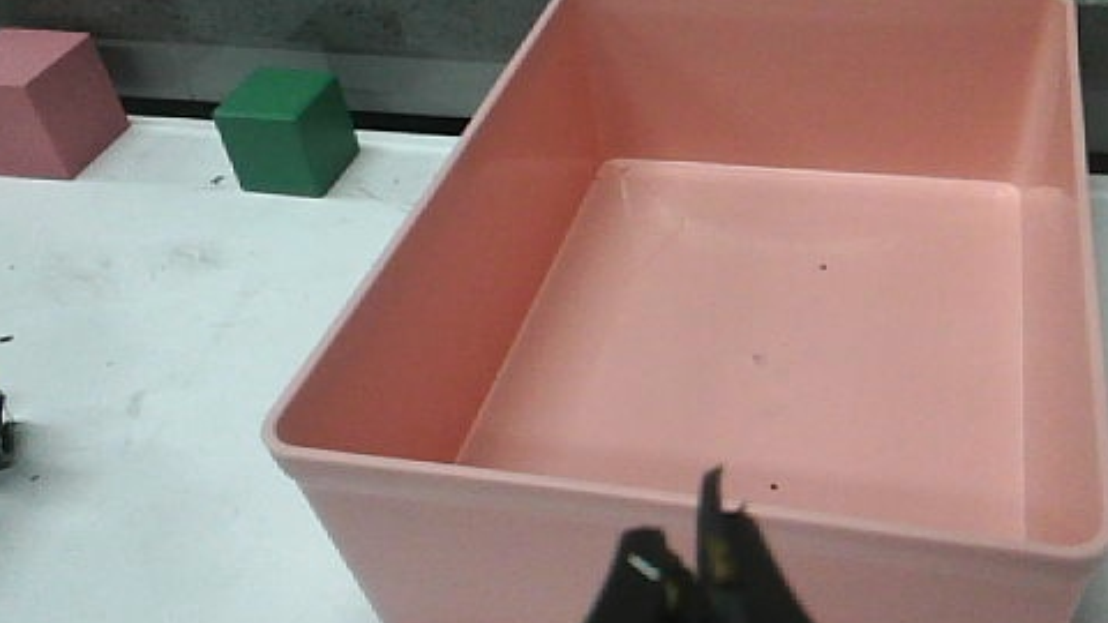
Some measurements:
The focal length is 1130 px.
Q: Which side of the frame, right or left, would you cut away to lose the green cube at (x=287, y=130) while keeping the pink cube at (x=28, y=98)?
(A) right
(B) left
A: A
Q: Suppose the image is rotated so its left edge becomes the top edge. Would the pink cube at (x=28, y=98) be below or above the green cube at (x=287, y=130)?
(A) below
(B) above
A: B
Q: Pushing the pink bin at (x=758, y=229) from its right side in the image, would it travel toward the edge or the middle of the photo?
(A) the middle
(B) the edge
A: A
